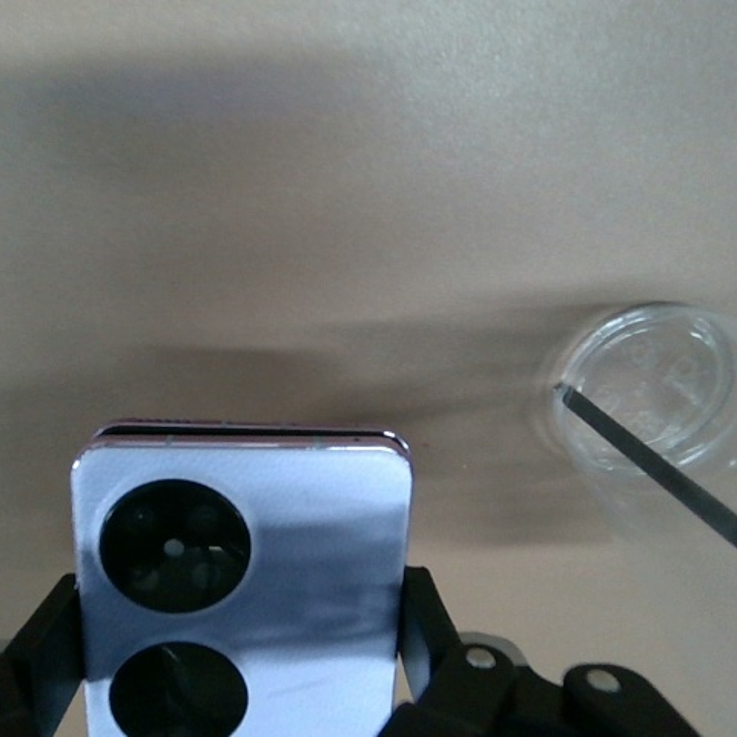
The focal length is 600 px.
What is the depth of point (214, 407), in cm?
20.2
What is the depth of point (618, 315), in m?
0.183
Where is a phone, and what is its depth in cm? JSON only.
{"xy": [241, 548], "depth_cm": 13.1}
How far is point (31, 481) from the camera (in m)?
0.218
